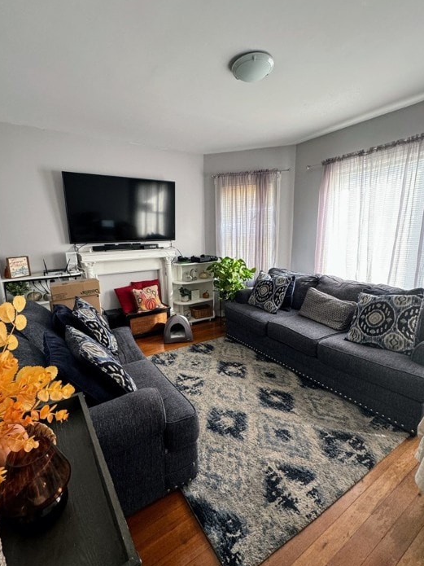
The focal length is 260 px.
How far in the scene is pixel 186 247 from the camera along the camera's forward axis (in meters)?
4.07

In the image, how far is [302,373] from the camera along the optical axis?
7.91 ft

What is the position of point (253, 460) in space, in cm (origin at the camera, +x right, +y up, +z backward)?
(24, -106, -154)

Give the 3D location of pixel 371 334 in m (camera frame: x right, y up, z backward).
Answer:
(1.26, -0.41, -2.11)

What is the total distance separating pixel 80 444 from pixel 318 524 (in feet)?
3.84

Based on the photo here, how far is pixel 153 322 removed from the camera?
3.44m

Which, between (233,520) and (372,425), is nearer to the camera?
(233,520)

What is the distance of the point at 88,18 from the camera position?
4.58 feet

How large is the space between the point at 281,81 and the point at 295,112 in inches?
26.1

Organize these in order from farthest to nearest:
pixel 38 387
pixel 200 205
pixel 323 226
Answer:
pixel 200 205 > pixel 323 226 > pixel 38 387

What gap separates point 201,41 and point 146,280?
108 inches

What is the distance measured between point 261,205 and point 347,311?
2008 millimetres

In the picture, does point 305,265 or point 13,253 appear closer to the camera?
point 13,253

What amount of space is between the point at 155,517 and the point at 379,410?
64.0 inches

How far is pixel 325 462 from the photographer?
153 centimetres

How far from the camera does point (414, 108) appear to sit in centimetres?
258

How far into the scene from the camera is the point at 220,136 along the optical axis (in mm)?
3250

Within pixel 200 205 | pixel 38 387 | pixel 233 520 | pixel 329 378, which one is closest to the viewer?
pixel 38 387

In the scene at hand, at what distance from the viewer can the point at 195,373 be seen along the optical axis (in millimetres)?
2500

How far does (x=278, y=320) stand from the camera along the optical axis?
2.65 m

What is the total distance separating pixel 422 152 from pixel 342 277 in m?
1.44

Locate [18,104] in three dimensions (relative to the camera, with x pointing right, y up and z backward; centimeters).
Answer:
(-173, 158, -230)

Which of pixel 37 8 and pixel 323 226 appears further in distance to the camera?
pixel 323 226
